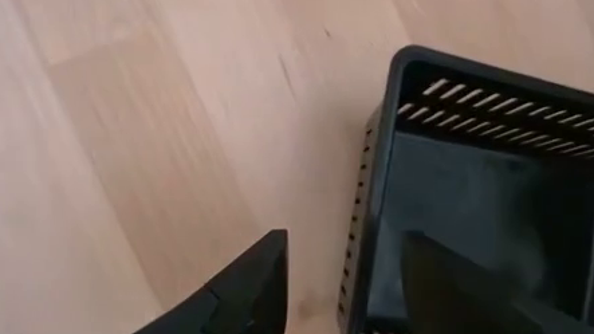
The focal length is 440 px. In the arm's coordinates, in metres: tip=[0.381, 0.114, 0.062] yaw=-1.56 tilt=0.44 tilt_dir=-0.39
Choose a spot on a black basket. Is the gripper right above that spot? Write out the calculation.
Black basket: pixel (557, 181)
Where the gripper would land: (295, 230)
Gap right in the picture: about 0.125 m
Gap up in the picture: about 0.022 m
Picture right, in the arm's axes = (cos(yaw), sin(yaw)) = (cos(-1.56), sin(-1.56)) = (0.011, -1.000)
Picture up, in the arm's axes = (-sin(yaw), cos(yaw)) = (1.000, 0.011)
Move = gap right * picture right + gap up * picture up = 0.125 * (0.011, -1.000) + 0.022 * (1.000, 0.011) = (0.023, -0.125) m
Target = tip + move = (0.381, 0.114) + (0.023, -0.125) = (0.404, -0.011) m
Distance to move = sqrt(0.023^2 + (-0.125)^2) = 0.127 m
Lined up (within 0.02 m)? 0.127 >= 0.02, so no
